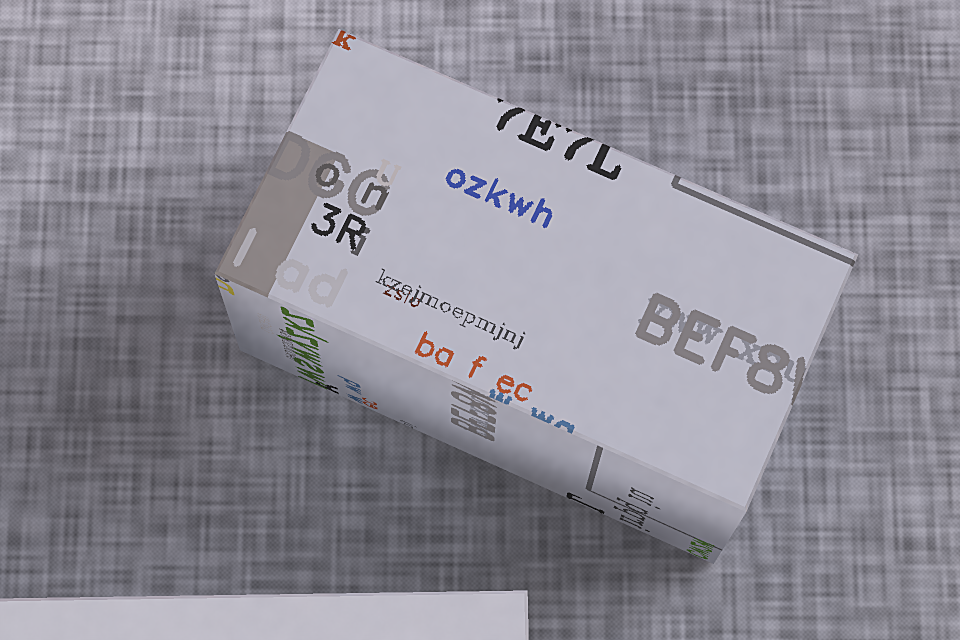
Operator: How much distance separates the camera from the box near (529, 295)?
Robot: About 578 millimeters
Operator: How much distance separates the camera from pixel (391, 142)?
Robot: About 588 millimeters
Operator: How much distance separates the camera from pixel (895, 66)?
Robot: About 675 millimeters
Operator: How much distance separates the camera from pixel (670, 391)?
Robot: About 573 millimeters
